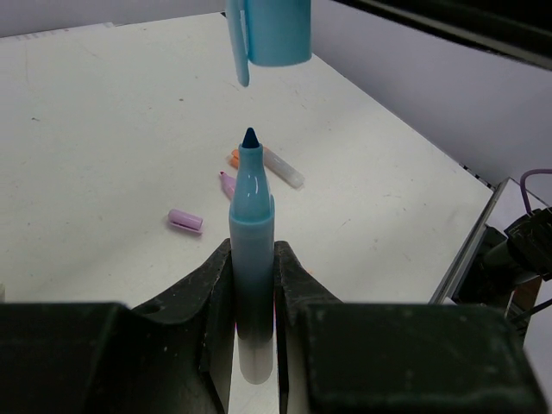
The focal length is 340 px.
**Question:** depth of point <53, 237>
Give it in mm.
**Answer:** That's 359 mm.

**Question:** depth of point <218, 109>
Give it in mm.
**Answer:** That's 562 mm.

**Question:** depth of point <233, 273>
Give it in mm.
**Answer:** That's 119 mm.

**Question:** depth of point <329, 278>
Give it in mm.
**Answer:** That's 436 mm.

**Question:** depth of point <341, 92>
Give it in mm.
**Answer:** That's 715 mm.

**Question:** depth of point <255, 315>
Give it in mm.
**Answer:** That's 121 mm.

